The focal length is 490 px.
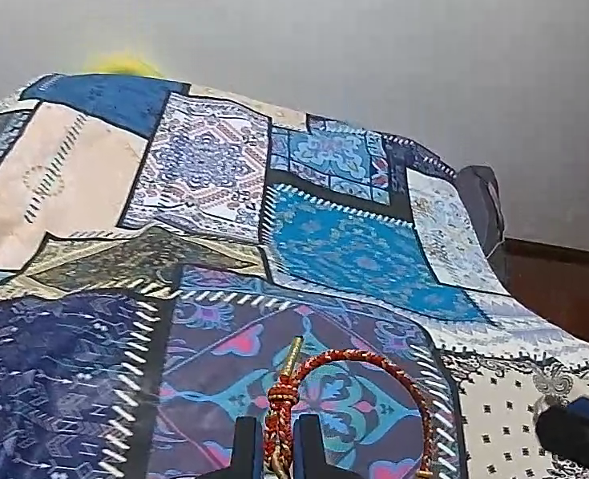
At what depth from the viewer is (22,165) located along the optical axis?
1.728ft

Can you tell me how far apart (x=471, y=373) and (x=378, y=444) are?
0.352 ft

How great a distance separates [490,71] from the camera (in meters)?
1.54

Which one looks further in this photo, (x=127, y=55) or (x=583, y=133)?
(x=583, y=133)

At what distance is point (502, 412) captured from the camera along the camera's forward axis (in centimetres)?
32.4

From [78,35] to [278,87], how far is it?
2.047ft

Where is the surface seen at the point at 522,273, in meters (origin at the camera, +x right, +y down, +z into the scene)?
(0.923, 0.114, 1.849)

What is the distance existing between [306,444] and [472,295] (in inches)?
21.65

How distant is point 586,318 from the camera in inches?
67.32

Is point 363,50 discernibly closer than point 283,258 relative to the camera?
No

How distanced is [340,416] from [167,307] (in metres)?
0.14

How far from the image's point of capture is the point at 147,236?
48.4cm

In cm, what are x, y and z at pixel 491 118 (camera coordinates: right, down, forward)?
(70.1, -44.9, 163.6)

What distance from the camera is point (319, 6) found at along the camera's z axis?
4.438ft

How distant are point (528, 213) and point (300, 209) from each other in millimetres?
1563

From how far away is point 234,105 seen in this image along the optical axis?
0.78m

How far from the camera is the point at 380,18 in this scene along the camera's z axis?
139.7cm

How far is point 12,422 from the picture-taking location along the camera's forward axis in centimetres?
22.3

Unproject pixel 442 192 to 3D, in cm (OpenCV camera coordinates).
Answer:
(24.9, -8.2, 80.4)

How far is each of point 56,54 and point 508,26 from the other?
1431 mm

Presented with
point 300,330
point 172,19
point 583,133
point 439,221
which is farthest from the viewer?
point 583,133

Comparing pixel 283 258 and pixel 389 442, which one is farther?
pixel 283 258

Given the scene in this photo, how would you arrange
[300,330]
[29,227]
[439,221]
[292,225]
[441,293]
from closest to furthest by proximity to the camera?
[300,330] → [29,227] → [441,293] → [292,225] → [439,221]
